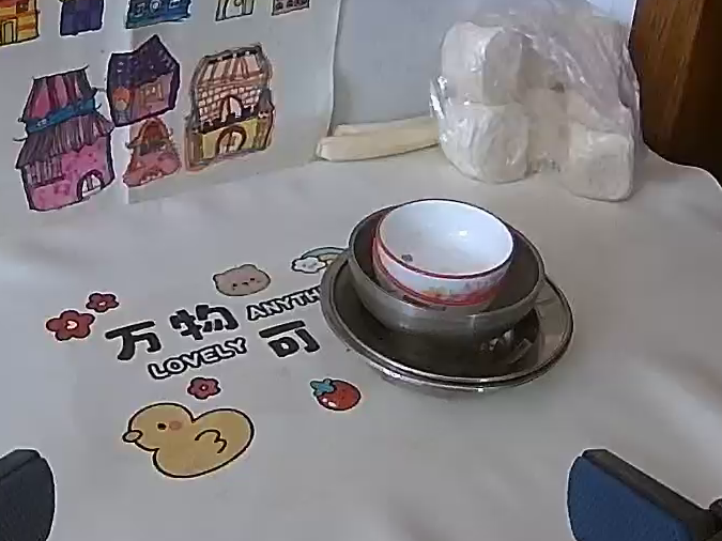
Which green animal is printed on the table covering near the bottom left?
The printed animal is yellow, not green.
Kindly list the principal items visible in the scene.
Bowls, a metal plate, a plastic bag of white items, house drawings, gripper jaws
Longest side of the yellow duck at (187, 438) — how long? No need to be exact. Don't use digits.
seven centimetres
Which is the more distant of the cream cloth at (410, 524) and the white ceramic bowl at (444, 251)?
the white ceramic bowl
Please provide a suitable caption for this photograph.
Nested tableware rests on a pale, cartoon-printed surface before a robotic gripper.
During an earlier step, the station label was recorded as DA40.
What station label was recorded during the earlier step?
The station label recorded earlier was DA40.
